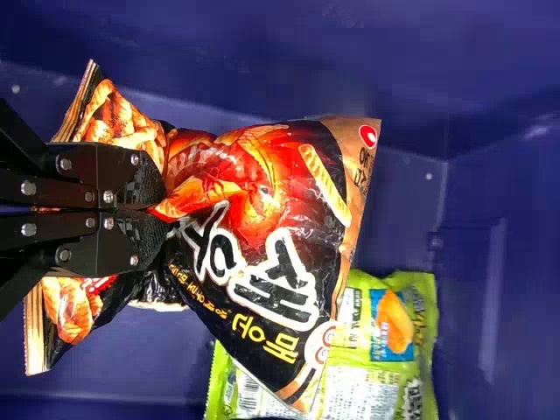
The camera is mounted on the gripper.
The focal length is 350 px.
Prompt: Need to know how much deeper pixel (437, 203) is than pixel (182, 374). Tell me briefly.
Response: I'd say 6.0 cm.

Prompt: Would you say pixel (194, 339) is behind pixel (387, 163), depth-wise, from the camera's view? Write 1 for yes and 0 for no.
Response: 0

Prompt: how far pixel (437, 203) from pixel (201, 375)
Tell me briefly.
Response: roughly 26.5 cm

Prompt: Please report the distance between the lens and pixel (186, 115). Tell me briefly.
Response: 29.5 cm.

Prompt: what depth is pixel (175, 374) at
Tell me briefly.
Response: About 27.5 cm from the camera.

